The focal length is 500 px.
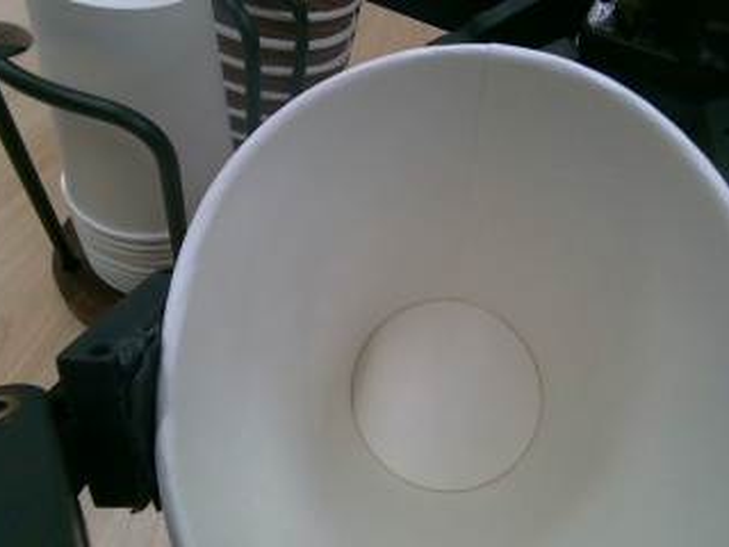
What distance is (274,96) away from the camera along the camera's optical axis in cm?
24.8

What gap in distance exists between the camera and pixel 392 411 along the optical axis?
0.118 meters

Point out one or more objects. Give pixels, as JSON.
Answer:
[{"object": "black wire holder", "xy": [19, 149]}]

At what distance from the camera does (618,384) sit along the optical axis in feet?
0.280

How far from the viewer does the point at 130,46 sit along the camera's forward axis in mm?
151

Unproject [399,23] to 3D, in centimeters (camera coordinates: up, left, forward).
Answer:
(24.0, -3.4, 47.3)

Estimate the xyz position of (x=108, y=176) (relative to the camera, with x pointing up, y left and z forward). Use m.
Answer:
(0.036, 0.094, 0.184)

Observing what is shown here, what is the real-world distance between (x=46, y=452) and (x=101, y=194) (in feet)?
0.527

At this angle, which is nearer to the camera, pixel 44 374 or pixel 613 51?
pixel 613 51

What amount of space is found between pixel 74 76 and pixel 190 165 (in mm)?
47

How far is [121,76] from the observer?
0.514 feet

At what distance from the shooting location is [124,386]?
0.062 meters

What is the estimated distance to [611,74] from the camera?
15.4cm

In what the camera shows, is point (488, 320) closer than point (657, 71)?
Yes

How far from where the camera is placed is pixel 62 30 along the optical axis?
0.149m

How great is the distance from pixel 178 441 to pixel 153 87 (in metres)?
0.135

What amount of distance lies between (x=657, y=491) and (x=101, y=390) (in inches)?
3.17

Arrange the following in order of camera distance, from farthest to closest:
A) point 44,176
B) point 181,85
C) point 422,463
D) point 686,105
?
1. point 44,176
2. point 181,85
3. point 686,105
4. point 422,463
